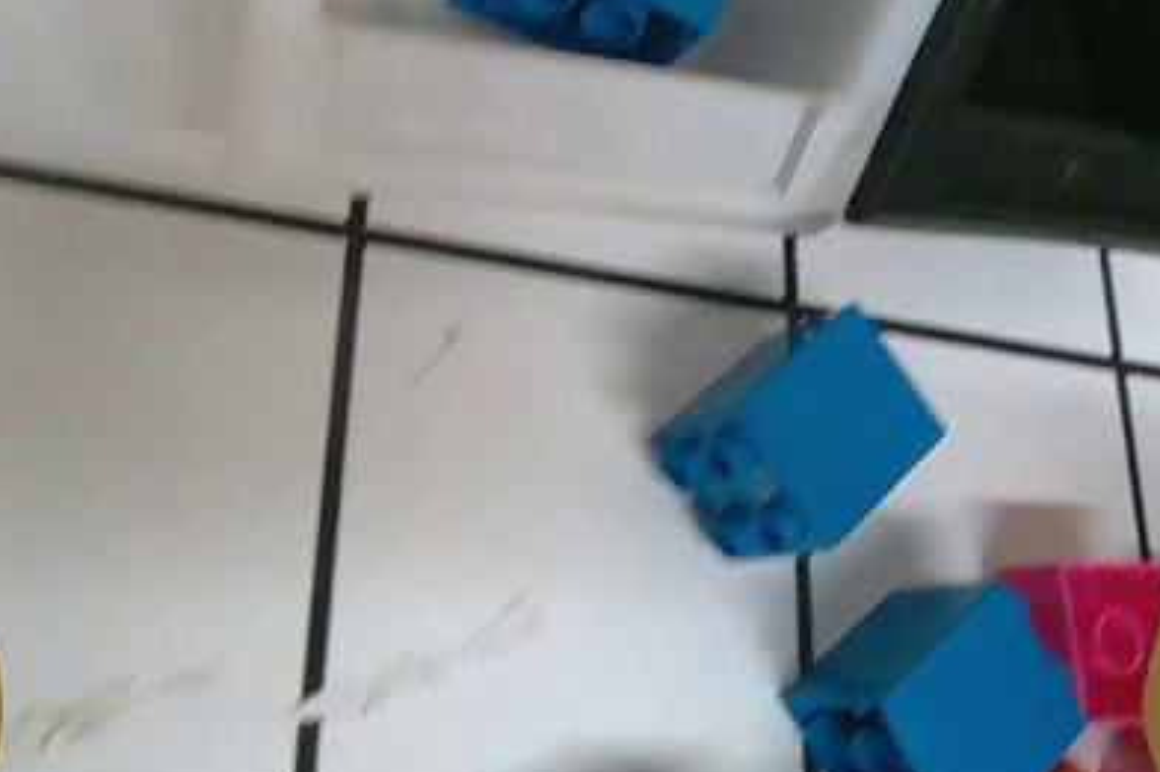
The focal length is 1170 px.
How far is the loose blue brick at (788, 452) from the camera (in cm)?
23.1
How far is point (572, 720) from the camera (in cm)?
21.3
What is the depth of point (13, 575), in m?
0.184
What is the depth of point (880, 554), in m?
0.251
